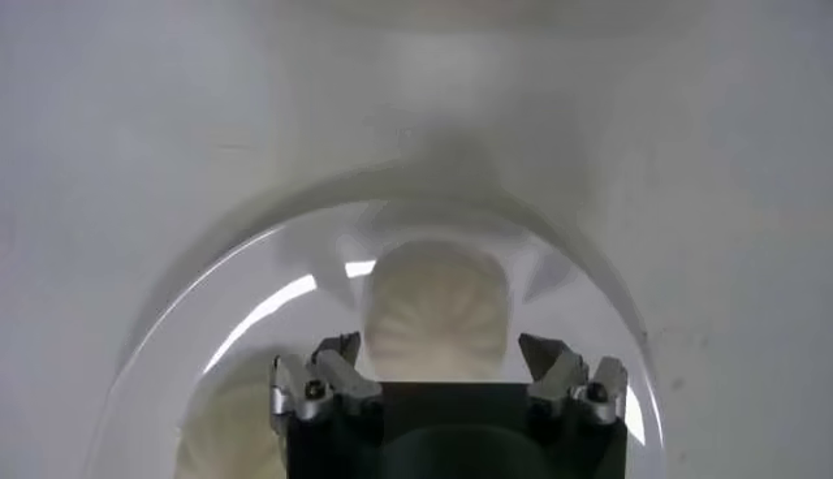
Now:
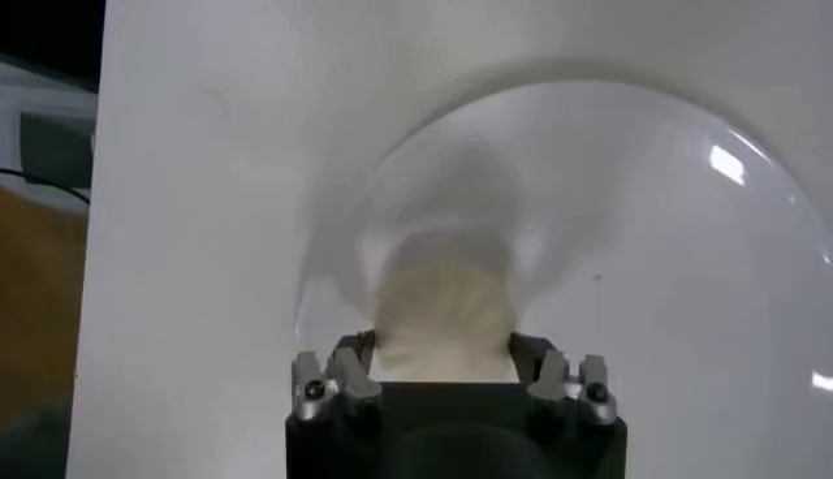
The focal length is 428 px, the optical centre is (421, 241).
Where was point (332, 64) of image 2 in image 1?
[135, 177]
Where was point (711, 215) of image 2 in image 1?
[528, 311]
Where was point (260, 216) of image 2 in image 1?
[59, 343]
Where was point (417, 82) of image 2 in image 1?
[228, 193]
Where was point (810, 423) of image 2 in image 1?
out of view
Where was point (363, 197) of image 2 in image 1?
[162, 325]
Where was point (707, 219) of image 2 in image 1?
[525, 315]
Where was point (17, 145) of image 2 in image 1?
out of view
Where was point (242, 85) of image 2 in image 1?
[32, 203]
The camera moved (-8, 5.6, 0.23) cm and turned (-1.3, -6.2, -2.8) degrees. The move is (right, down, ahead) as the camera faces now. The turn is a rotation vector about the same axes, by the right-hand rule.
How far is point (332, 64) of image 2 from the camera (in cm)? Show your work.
Same point in image 1: (135, 177)
Lens distortion: small
Corrected for the turn = (135, 177) rotated by (1.3, 6.2, 2.8) degrees = (200, 159)
Disparity in x = 200 − 332 = -132 px
Pixels from centre = 200 − 421 = -221 px
Depth = (focal length × move right − pixels from centre × move ahead) ÷ disparity = (428 × (-8) − (-221) × 0.23) ÷ (-132) = (-3424 − (-50.83)) ÷ (-132) = -3373.17 ÷ (-132) = 25.6 cm
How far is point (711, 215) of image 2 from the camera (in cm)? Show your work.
Same point in image 1: (528, 311)
Lens distortion: small
Corrected for the turn = (528, 311) rotated by (1.3, 6.2, 2.8) degrees = (575, 310)
Disparity in x = 575 − 711 = -136 px
Pixels from centre = 575 − 421 = 154 px
Depth = (focal length × move right − pixels from centre × move ahead) ÷ disparity = (428 × (-8) − 154 × 0.23) ÷ (-136) = (-3424 − 35.42) ÷ (-136) = -3459.42 ÷ (-136) = 25.4 cm
